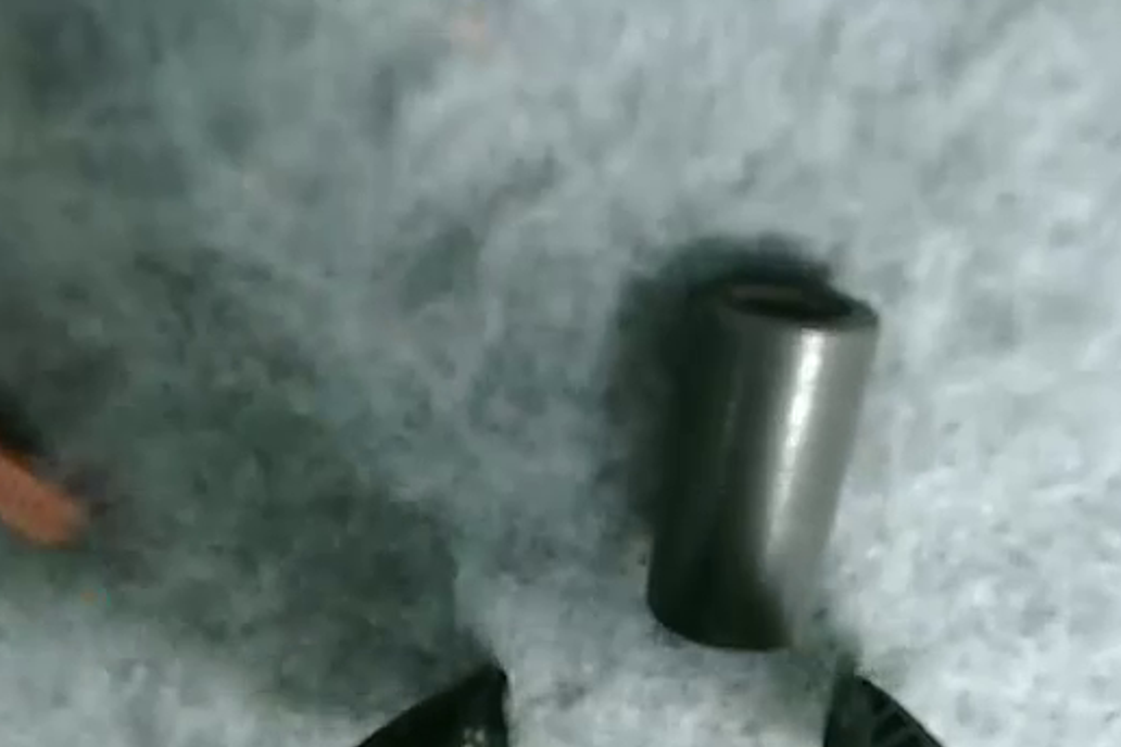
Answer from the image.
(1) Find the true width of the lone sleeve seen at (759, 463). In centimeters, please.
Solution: 1.9 centimeters
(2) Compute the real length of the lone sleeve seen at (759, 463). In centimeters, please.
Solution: 4.0 centimeters
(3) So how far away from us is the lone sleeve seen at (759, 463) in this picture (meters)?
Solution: 0.100 meters
